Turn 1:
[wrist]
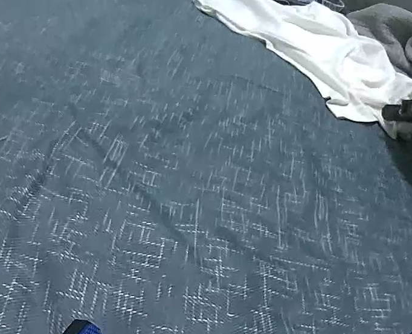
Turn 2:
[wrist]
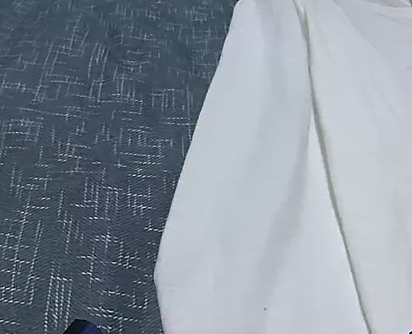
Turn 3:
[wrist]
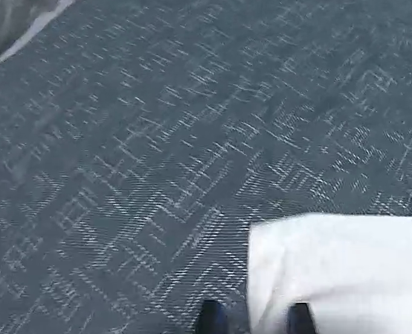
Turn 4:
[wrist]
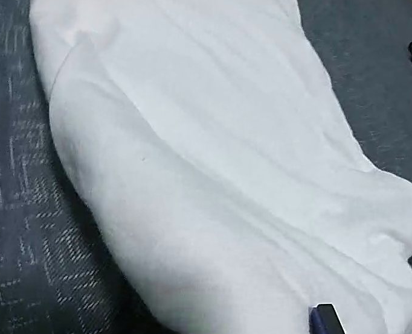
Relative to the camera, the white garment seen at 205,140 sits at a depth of 18.0 centimeters.
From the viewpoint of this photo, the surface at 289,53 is 27.0 centimeters away.
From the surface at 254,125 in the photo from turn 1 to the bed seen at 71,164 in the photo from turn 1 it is 15.1 centimeters.
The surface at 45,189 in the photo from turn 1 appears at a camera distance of 18.9 centimeters.
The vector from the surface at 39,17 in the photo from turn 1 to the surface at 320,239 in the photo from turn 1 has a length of 34.1 centimeters.
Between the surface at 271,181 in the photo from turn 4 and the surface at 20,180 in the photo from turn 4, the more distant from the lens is the surface at 271,181 in the photo from turn 4.
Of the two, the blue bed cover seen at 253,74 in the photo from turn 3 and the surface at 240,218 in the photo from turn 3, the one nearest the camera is the surface at 240,218 in the photo from turn 3.
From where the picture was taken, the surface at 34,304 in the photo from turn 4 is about 13.0 centimeters away.
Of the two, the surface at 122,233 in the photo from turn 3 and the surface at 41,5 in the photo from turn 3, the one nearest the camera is the surface at 122,233 in the photo from turn 3.
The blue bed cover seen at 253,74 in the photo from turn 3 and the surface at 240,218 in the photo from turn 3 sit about 10.2 centimeters from each other.
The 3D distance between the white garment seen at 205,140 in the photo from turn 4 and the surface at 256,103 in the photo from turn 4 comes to 5.6 centimeters.
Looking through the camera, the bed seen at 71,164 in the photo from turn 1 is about 20.8 centimeters away.
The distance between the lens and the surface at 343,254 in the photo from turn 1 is 22.4 centimeters.
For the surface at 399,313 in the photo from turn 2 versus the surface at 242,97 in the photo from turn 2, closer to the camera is the surface at 399,313 in the photo from turn 2.
